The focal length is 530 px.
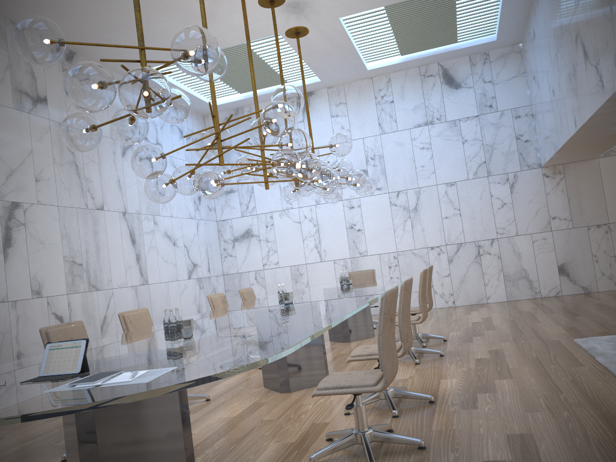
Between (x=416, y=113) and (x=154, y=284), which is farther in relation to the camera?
(x=416, y=113)

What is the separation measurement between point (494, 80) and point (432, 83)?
47.1 inches

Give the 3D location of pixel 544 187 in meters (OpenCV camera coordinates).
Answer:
(4.59, -0.83, 10.35)

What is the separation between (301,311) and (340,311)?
603 mm

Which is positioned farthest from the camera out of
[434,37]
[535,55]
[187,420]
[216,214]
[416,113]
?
[216,214]

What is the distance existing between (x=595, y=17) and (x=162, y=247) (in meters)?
7.64

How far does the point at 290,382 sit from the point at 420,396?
57.2 inches

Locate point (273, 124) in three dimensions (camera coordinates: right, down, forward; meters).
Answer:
(-0.27, -0.82, 4.11)

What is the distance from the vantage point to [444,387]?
463 centimetres

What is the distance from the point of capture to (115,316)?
8.36 meters

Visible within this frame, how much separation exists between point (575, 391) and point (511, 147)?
740 cm

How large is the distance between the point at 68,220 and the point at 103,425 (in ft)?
19.0

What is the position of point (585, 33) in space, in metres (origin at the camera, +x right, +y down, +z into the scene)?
(3.12, -2.21, 5.99)

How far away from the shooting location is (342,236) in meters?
11.5

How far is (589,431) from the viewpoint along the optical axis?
3.20m

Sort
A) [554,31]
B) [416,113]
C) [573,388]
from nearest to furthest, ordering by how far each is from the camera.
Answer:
[573,388], [554,31], [416,113]

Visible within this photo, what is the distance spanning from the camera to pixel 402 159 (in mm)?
11144

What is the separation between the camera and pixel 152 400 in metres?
2.70

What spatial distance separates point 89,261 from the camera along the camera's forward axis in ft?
26.2

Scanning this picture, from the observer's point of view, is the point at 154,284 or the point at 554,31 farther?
the point at 154,284

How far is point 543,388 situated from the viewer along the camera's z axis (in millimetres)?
4213

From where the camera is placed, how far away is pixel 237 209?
1218 centimetres

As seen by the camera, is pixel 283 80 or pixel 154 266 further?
pixel 154 266
